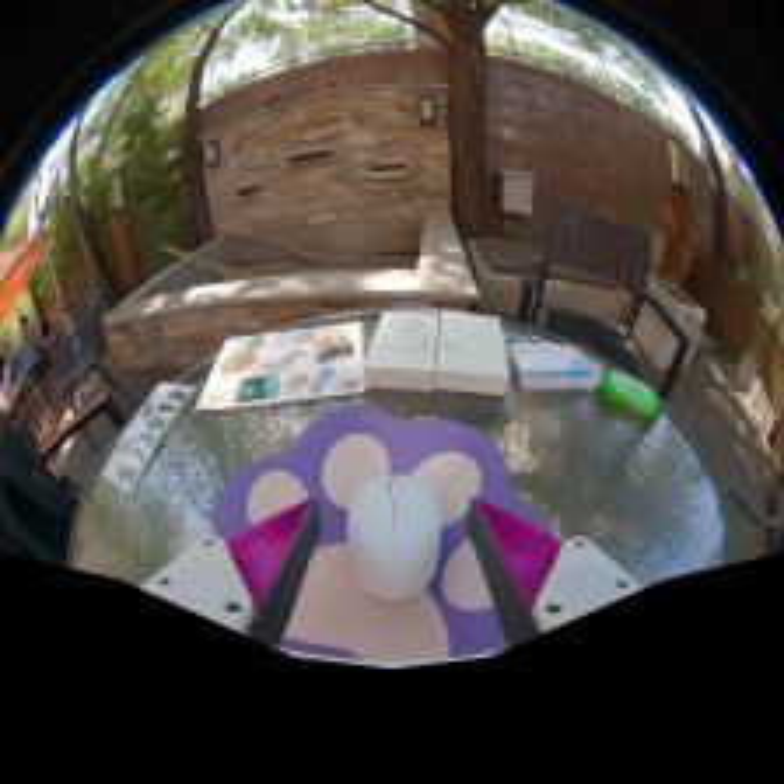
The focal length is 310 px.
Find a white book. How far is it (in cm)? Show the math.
Pixel: (470, 351)
Opposite edges: (437, 350), (504, 355)
Size in the image = sqrt((504 - 437)**2 + (355 - 350)**2) = 67 px
Physical size ~ 7.5 cm
Depth = focal length * physical size / size in the image = 310 * 7.5 / 67 = 34.7 cm
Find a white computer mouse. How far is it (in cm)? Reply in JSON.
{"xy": [393, 533], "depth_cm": 16.8}
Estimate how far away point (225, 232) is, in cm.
274.5
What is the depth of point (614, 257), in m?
0.905
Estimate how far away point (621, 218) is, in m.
2.266
